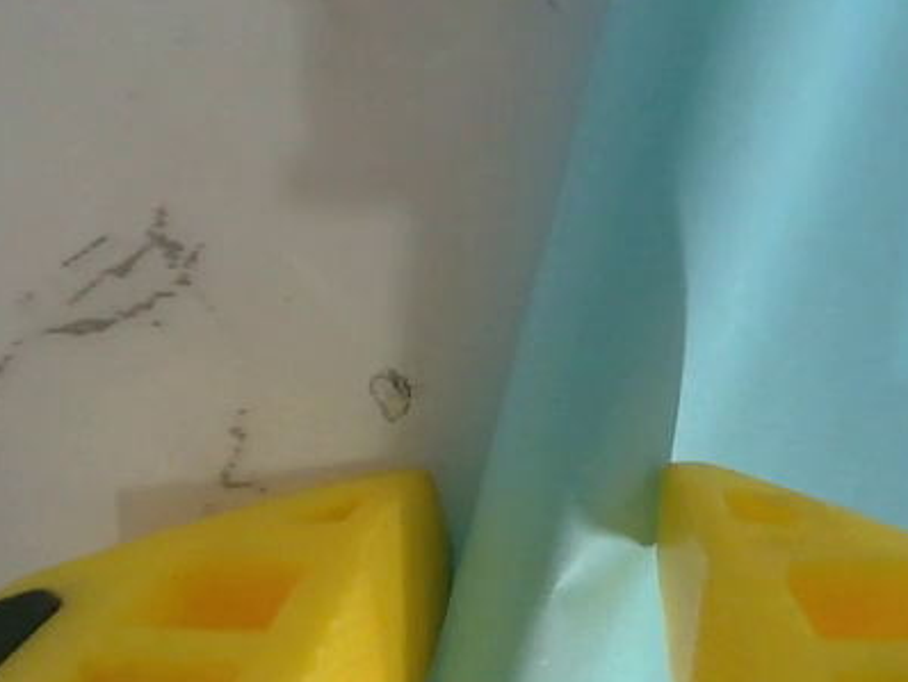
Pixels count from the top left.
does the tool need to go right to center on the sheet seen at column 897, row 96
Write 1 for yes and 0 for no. 1
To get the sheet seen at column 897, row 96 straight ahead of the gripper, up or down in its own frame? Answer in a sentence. In the gripper's own frame, pointing straight at the sheet seen at column 897, row 96 requires the gripper to move up.
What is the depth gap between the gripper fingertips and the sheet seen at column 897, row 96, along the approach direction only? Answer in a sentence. Only counting the approach direction, the sheet seen at column 897, row 96 is forward of the fingertip plane by 3.1 centimetres.
